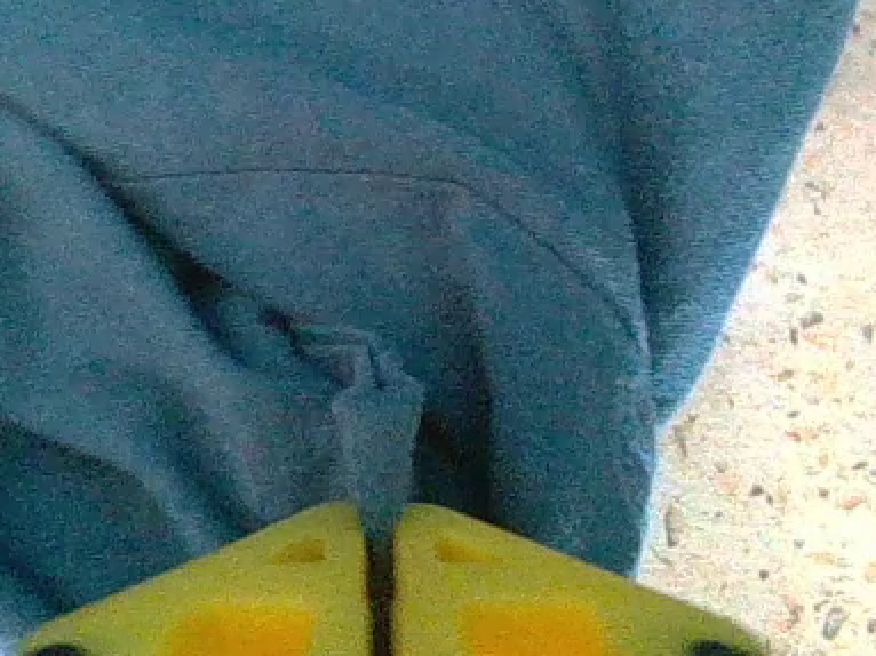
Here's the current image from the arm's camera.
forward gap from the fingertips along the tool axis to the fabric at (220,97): 7.7cm
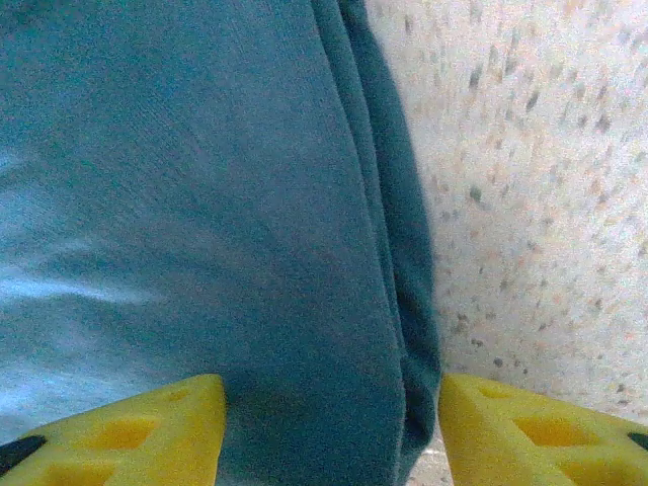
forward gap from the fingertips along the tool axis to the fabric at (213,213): 4.7cm
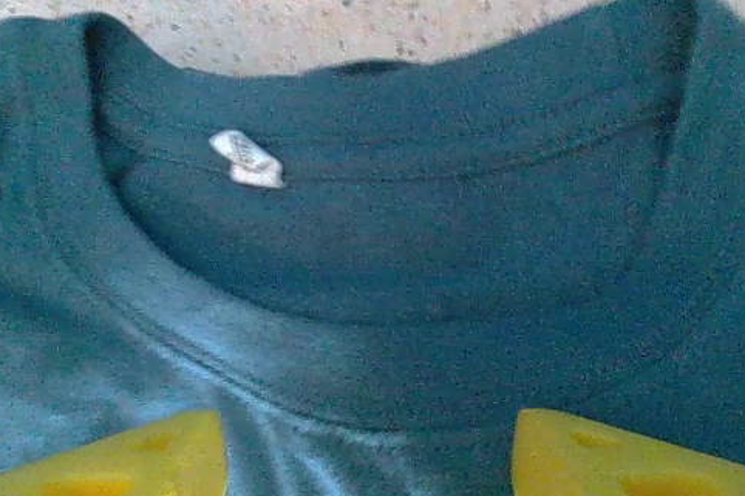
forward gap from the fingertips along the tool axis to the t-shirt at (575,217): 4.3cm
